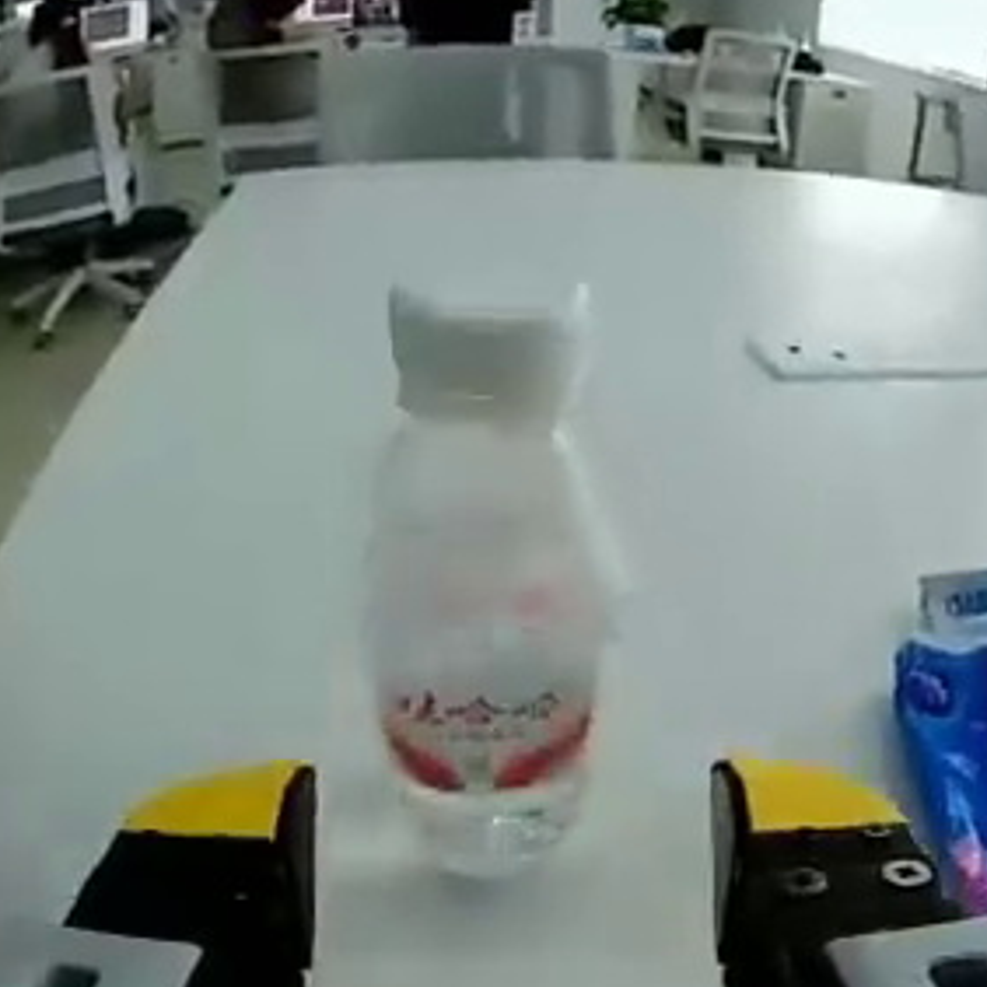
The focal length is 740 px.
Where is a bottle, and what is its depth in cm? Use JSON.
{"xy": [488, 565], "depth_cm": 12.4}
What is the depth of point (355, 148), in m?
0.95
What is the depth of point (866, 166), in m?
3.21
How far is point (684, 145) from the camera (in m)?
3.10
